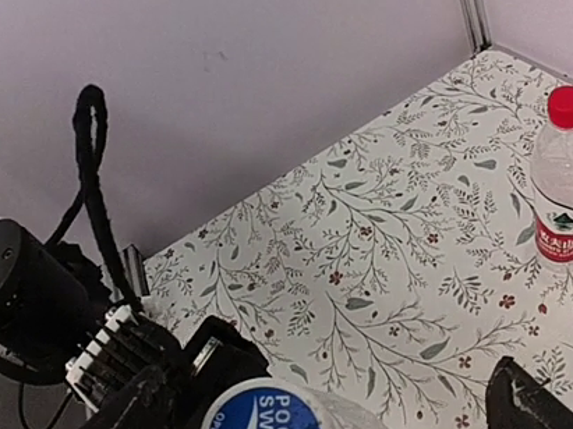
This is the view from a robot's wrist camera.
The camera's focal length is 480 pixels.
From the camera's view, is it false that the labelled bottle at x=565, y=163 is to the left of the gripper?
[A] no
[B] yes
[B] yes
Turning the image 90 degrees clockwise, in which half would the labelled bottle at x=565, y=163 land, top or bottom?
[A] bottom
[B] top
[A] bottom
In a 180-degree rotated copy of this photo, is the gripper to the right of the red cap at x=568, y=106?
[A] yes
[B] no
[A] yes
